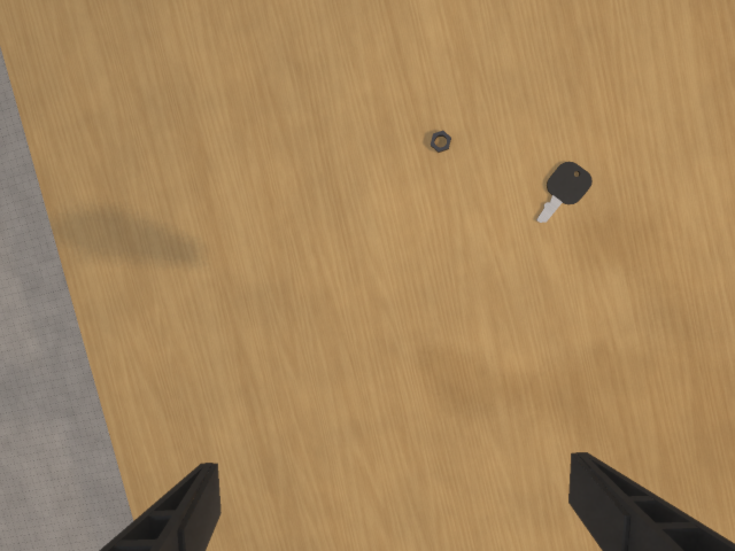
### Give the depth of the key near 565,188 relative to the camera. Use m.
0.327 meters, roughly.

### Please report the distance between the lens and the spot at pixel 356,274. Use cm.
Somewhere near 36.1 centimeters.

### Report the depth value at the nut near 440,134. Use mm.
The camera is 334 millimeters from the nut near 440,134.

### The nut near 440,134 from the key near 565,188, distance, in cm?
It's about 9.2 centimeters.

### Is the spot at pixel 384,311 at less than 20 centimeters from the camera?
no

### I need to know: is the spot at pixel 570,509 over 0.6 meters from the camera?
no

